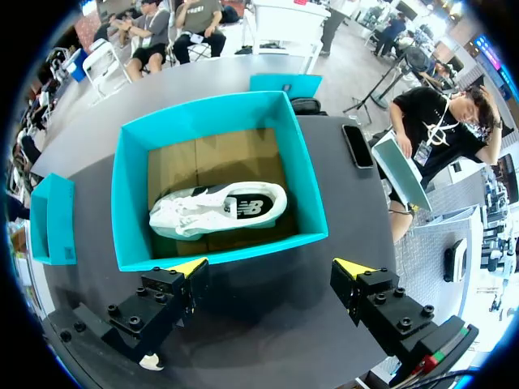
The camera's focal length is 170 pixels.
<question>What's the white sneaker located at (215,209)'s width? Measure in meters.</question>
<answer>Approximately 0.079 m.</answer>
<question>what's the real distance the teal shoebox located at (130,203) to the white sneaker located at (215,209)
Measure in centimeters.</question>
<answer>Approximately 20.4 cm.</answer>
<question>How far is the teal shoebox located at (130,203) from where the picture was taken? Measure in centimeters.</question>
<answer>Approximately 27.2 cm.</answer>
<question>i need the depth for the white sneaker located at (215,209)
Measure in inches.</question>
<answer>Approximately 10.9 in.</answer>
